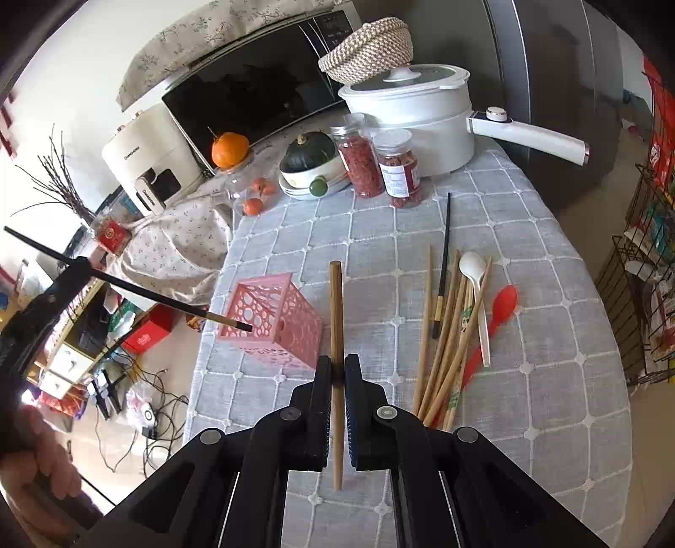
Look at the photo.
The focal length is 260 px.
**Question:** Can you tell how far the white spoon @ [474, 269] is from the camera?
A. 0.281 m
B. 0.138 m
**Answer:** A

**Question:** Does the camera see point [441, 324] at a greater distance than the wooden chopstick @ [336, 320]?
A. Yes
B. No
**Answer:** A

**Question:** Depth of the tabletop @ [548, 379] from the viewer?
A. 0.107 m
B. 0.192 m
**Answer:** B

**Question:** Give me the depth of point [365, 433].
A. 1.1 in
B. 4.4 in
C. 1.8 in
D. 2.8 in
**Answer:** D

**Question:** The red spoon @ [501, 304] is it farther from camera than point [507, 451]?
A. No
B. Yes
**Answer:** B

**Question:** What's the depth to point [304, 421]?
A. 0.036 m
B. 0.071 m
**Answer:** B

